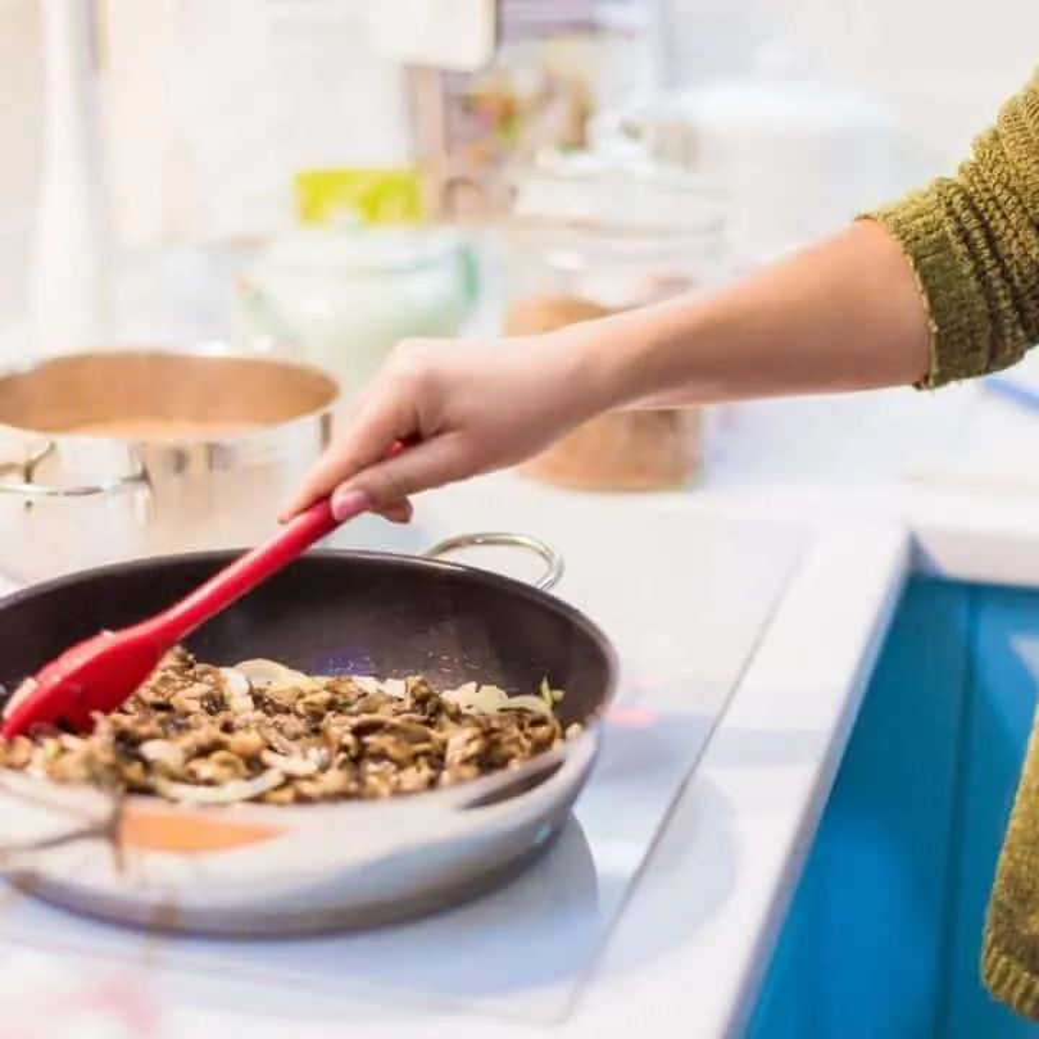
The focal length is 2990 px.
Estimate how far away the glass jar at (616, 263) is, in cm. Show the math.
Edges: (616, 161), (609, 492)
Real size ≈ 20.2 cm
Size in pixels = √((616 − 609)² + (492 − 161)²) = 331 px
Distance = focal length × real size ÷ size in pixels = 2990 × 20.2 ÷ 331 = 182.5 cm
